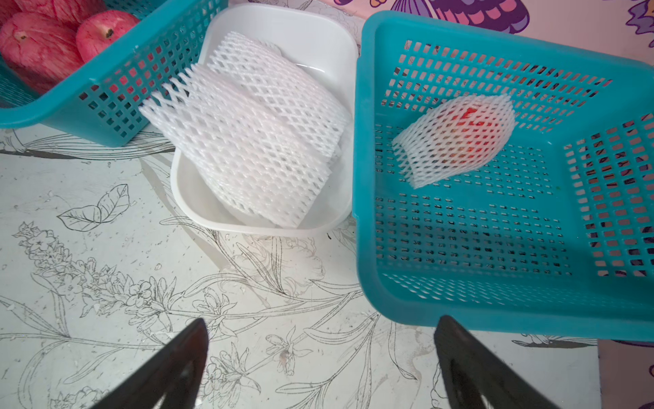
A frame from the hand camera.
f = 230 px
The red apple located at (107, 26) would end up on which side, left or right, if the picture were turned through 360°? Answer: left
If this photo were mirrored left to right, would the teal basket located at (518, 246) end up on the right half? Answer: no
